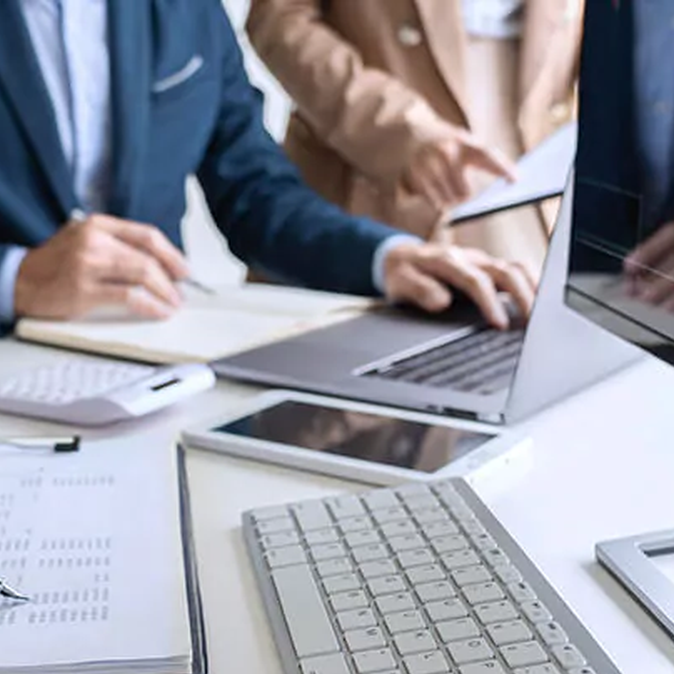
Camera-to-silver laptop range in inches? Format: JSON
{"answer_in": 44.9}
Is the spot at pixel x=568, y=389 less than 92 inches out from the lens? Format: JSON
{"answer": true}
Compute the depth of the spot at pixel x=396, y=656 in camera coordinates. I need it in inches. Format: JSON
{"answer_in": 26.9}
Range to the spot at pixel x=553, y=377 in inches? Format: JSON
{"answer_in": 39.8}
